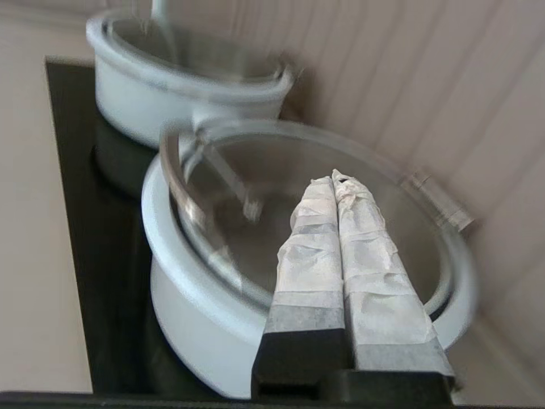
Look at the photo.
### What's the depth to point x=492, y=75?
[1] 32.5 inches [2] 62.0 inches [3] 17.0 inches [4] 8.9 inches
3

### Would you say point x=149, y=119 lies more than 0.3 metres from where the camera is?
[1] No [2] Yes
2

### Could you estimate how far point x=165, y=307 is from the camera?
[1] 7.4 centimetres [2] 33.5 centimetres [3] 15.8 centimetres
2

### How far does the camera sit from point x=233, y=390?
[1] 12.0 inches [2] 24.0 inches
1

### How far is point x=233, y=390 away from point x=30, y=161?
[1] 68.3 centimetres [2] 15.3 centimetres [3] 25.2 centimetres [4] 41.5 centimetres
4

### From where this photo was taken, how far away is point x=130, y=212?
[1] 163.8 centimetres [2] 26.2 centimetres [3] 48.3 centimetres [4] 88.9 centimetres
3

